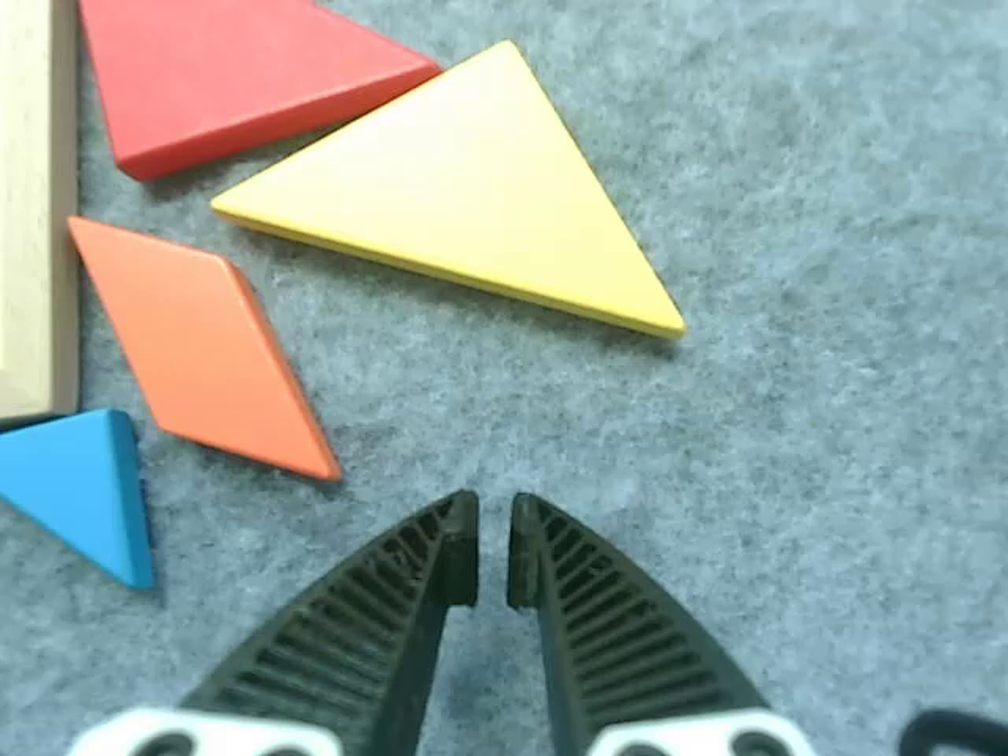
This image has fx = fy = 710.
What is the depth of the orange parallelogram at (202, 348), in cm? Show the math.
Actual span: about 2.6 cm
Endpoints: (137, 381), (265, 318)
Apparent span = sqrt((265 - 137)^2 + (381 - 318)^2) = 143 px
Depth = focal length * actual span / apparent span = 710 * 2.6 / 143 = 12.9 cm
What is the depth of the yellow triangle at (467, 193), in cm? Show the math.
Actual span: about 5.0 cm
Endpoints: (445, 277), (508, 41)
Apparent span = sqrt((508 - 445)^2 + (277 - 41)^2) = 244 px
Depth = focal length * actual span / apparent span = 710 * 5.0 / 244 = 14.5 cm
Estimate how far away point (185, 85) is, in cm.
14.2
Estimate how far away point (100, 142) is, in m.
0.151
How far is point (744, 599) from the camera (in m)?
0.132
